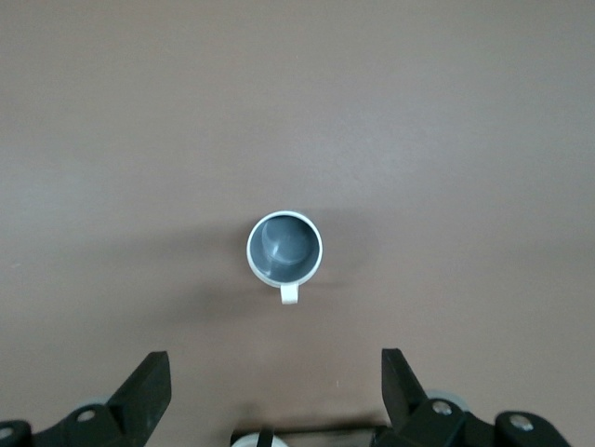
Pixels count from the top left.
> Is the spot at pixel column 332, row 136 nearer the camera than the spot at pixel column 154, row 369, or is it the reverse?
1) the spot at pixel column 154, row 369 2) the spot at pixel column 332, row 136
1)
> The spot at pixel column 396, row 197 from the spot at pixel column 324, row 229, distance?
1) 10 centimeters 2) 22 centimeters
1)
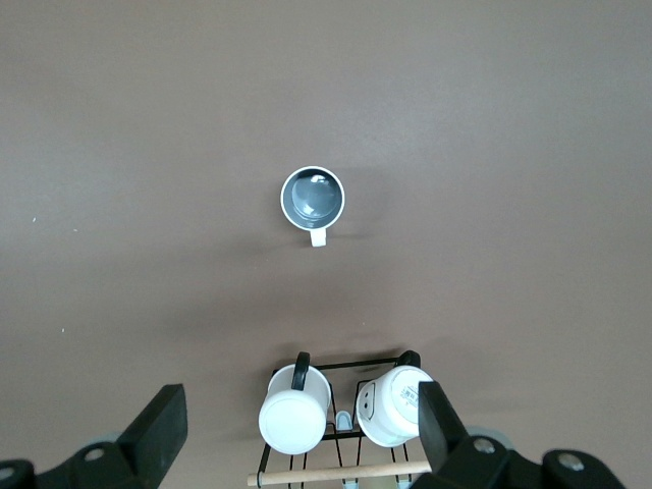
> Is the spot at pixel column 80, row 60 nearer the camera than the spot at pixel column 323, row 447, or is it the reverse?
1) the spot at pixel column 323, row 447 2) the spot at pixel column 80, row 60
2)
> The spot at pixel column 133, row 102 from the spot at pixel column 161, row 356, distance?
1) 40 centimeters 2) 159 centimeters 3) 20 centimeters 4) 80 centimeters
1)
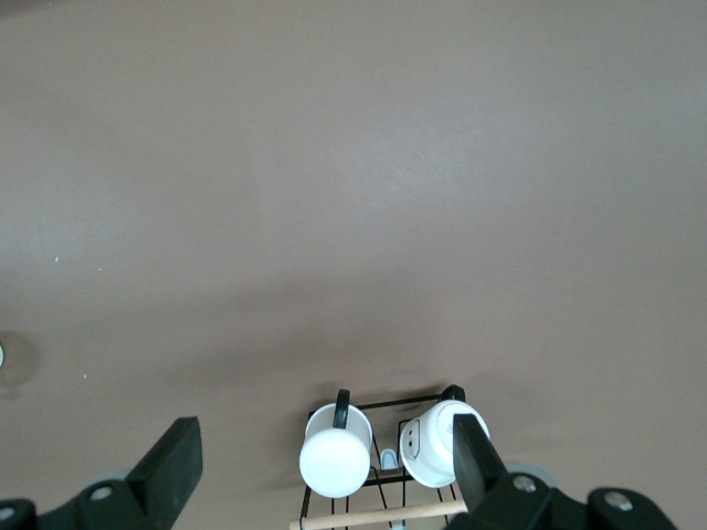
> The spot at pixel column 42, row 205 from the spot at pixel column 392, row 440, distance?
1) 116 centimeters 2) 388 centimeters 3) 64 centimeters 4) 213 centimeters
3)
